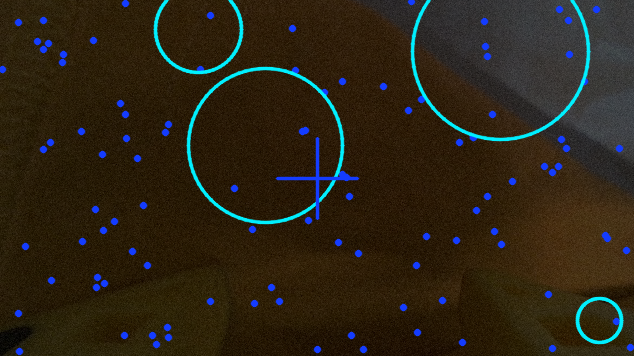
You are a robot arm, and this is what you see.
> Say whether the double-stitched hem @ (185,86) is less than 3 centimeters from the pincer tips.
No.
